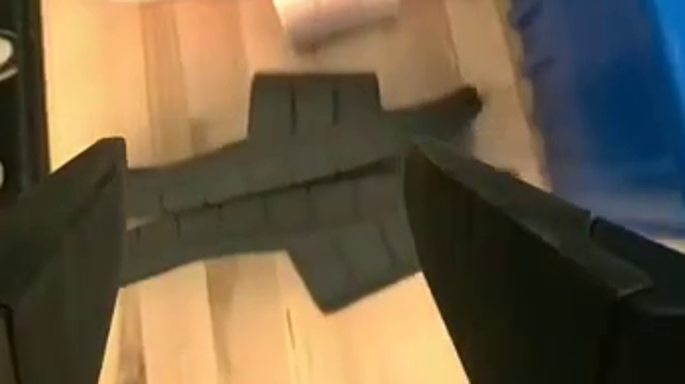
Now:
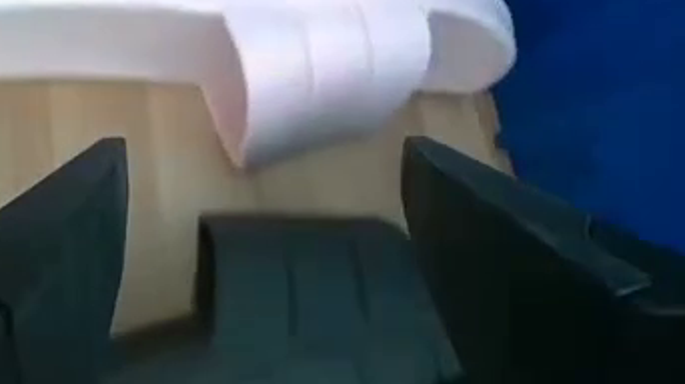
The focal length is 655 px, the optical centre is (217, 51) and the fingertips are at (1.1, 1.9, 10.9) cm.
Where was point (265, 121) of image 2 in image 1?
[292, 17]
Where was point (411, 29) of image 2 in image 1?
out of view
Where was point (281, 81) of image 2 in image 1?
out of view
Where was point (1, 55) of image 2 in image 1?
out of view
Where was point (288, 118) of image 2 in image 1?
[307, 14]
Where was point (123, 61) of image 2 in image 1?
out of view
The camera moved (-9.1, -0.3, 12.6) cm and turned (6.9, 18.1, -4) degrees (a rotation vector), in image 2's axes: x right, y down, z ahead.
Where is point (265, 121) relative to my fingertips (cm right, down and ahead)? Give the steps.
Match in image 1: (292, 17)
Lens distortion: small
Without the rotation = (292, 17) rotated by (-6.9, -18.1, 4) degrees = (82, 95)
Shift in x = 82 - 265 = -183 px
Pixels from centre = 82 - 217 = -135 px
Depth = (focal length * move right - pixels from centre * move ahead) / shift = (655 * (-9.1) - (-135) * 12.6) / (-183) = (-5960.5 - (-1701)) / (-183) = -4259.5 / (-183) = 23.3 cm
Right of the camera = (x - centre x) * depth / focal length = (265 - 217) * 23.3 / 655 = 1.7 cm
Down from the camera = (y - centre y) * depth / focal length = (121 - 51) * 23.3 / 655 = 2.5 cm
Offset = (right, down, depth) - fingertips = (1.7, 2.5, 23.3) - (1.1, 1.9, 10.9) = (0.6, 0.6, 12.4) cm
Is that point where the fingertips would close? no
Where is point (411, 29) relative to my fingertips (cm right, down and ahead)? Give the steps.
Match in image 1: out of view, so can't triangulate
Depth by eye: about 22.5 cm
Right of the camera = (x - centre x) * depth / focal length = (411 - 217) * 22.5 / 655 = 6.7 cm
Down from the camera = (y - centre y) * depth / focal length = (29 - 51) * 22.5 / 655 = -0.8 cm
Offset = (right, down, depth) - fingertips = (6.7, -0.8, 22.5) - (1.1, 1.9, 10.9) = (5.6, -2.7, 11.6) cm
Is that point where the fingertips would close? no
